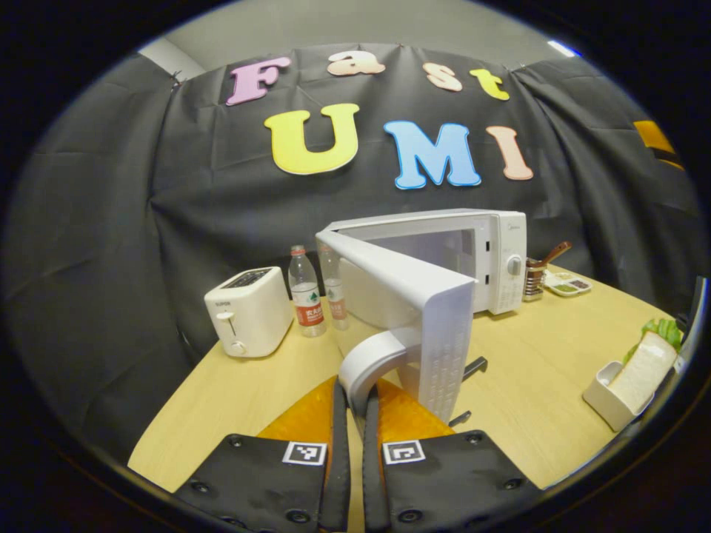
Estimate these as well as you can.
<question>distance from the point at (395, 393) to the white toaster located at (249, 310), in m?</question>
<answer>0.401</answer>
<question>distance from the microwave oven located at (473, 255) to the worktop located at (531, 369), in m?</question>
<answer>0.296</answer>
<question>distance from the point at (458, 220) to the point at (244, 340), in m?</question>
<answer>0.520</answer>
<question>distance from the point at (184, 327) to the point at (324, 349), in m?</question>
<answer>0.704</answer>
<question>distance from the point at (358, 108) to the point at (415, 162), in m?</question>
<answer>0.323</answer>
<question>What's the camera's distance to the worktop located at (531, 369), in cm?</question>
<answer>28.4</answer>
